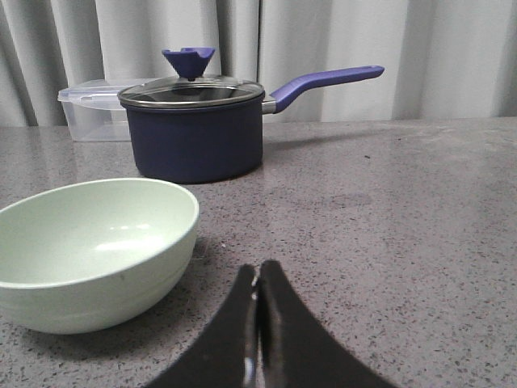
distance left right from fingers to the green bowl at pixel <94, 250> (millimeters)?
125 millimeters to the left

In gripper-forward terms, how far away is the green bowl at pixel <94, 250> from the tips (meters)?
0.164 meters

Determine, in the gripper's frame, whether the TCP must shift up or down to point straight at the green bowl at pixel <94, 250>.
down

